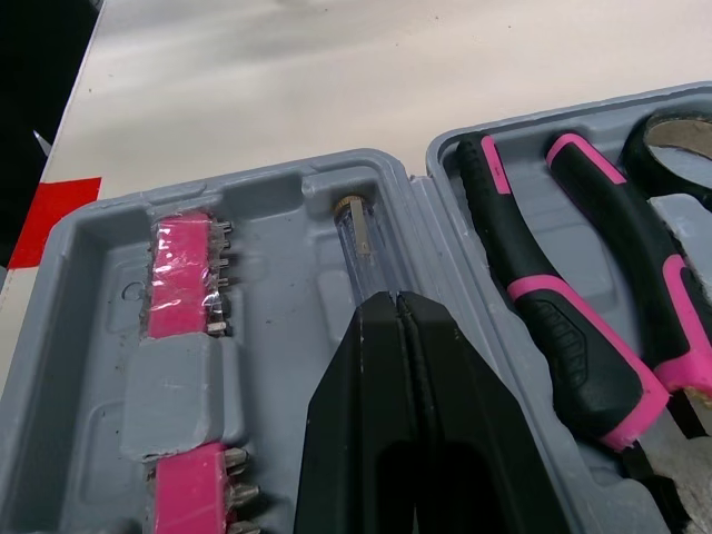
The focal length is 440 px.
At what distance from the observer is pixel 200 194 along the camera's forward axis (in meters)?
0.147

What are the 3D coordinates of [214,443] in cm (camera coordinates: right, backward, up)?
(-3.4, -10.2, -4.2)

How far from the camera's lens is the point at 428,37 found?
0.221 m

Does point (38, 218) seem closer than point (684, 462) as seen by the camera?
No

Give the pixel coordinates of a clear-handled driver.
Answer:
(363, 244)

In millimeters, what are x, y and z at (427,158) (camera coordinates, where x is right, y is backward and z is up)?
(23, -144, 36)

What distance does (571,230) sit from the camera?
13.8 centimetres

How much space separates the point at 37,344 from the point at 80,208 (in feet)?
0.162

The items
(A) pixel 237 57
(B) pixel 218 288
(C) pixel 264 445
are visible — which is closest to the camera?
(C) pixel 264 445

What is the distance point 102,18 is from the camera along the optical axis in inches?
11.36

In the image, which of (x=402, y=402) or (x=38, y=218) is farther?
(x=38, y=218)

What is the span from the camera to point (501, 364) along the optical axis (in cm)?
10.5

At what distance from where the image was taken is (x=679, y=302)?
108 millimetres

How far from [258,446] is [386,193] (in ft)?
0.272

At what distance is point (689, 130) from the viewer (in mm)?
150

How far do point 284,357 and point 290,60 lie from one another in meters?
0.164

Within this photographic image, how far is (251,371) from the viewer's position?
0.120m

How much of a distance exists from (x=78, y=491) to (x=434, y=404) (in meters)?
0.102
